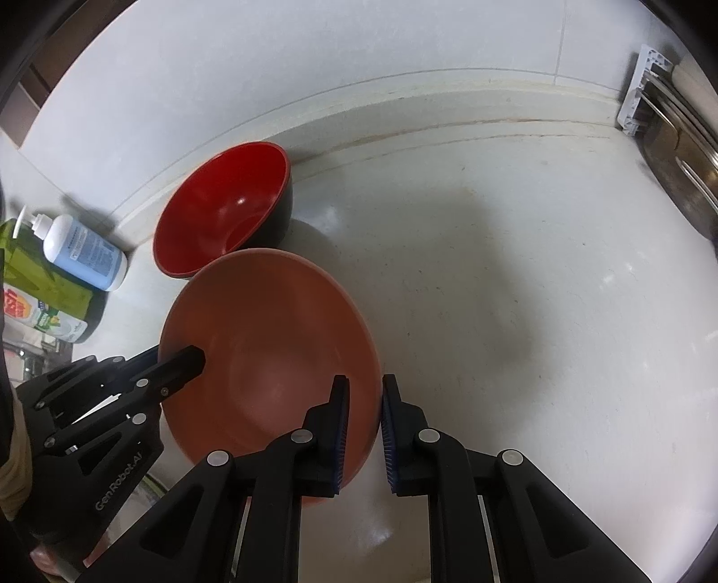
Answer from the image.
Q1. Any idea how far the point at (313, 337) is from the red bowl at (220, 211), in cm?
A1. About 15 centimetres

Q2. Distance of the red bowl at (220, 211) from the lens, in cm?
A2. About 20 centimetres

Q3. Tell me the distance between the camera and the point at (462, 191). [cm]
A3. About 19 centimetres

Q4. Of the point at (238, 368) and the point at (338, 483), which sits deeper in the scene?
A4. The point at (238, 368)

Q5. how far away is the point at (238, 368) from the point at (237, 294)
[cm]
A5. About 4 centimetres

Q6. camera to the point at (313, 337) distance pls
[cm]
A6. About 14 centimetres

Q7. Depth estimate for the point at (489, 241), please. [cm]
A7. About 18 centimetres

